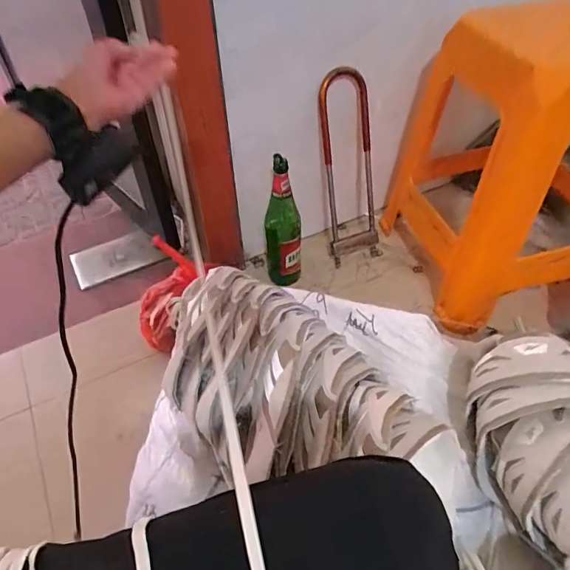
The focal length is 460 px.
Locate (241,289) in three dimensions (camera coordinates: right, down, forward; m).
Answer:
(-0.063, 0.007, 0.661)

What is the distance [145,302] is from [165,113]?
0.382 meters

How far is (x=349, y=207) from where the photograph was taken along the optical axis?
1128 millimetres

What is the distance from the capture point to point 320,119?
3.093ft

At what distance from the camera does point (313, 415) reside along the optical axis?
1.778 feet

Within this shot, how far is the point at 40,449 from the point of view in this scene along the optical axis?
757 mm

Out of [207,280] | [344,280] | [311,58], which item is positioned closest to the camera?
[207,280]

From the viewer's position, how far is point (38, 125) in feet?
1.151

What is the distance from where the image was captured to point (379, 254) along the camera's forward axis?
101.5 centimetres

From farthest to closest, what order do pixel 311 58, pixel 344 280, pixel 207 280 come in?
pixel 344 280, pixel 311 58, pixel 207 280

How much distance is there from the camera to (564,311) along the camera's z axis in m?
0.856

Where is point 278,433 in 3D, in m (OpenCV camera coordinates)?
(-0.007, 0.176, 0.541)

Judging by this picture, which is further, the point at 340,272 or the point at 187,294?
the point at 340,272

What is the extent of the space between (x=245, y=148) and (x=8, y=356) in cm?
64.0

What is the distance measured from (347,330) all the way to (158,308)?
338mm

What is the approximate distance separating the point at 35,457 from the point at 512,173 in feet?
2.906

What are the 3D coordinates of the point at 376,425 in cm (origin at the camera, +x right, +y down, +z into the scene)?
(10.6, 16.3, 53.1)

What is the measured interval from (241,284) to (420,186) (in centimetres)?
65.1

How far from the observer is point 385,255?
102.2 cm

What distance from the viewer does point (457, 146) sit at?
1075mm

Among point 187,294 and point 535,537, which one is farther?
point 187,294

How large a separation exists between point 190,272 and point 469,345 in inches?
19.79

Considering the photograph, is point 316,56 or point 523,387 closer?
point 523,387
